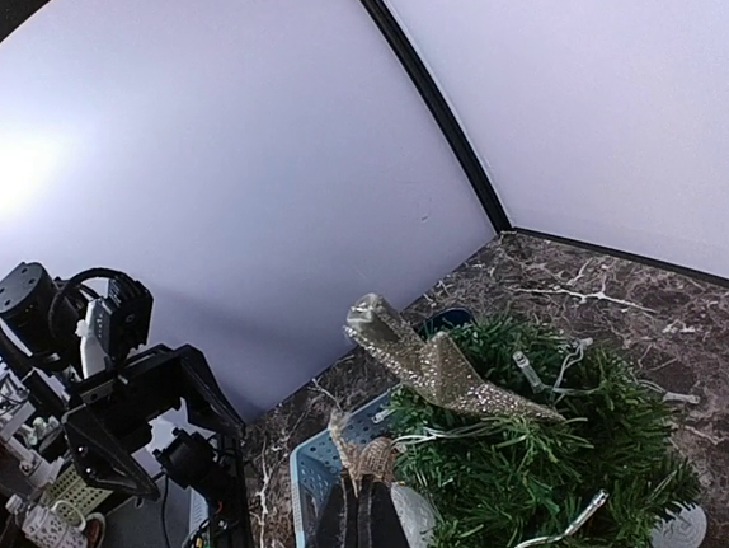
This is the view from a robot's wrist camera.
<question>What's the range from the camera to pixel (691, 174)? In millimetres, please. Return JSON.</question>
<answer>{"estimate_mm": 430}</answer>
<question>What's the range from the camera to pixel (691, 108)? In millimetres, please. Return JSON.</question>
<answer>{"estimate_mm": 376}</answer>
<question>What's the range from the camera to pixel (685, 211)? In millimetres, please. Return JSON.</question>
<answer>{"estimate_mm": 472}</answer>
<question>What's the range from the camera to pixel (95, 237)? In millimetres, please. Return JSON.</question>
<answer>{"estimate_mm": 700}</answer>
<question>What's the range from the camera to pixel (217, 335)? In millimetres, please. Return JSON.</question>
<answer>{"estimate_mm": 808}</answer>
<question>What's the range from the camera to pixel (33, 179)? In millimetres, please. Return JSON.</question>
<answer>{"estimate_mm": 637}</answer>
